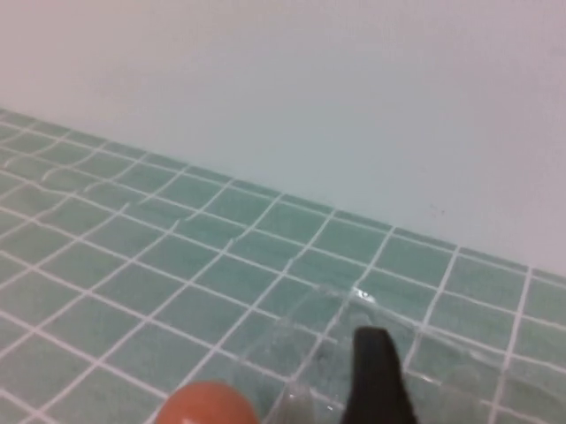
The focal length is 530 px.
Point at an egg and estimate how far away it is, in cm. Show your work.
Location: (208, 405)
Edges: (165, 402), (249, 402)
Span in the image = 249 - 165 = 84 px
Actual span ≈ 3.4 cm
Distance from the camera = focal length * actual span / span in the image = 530 * 3.4 / 84 = 21.5 cm
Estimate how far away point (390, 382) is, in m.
0.091
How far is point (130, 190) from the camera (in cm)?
43.7
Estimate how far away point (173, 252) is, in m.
0.363
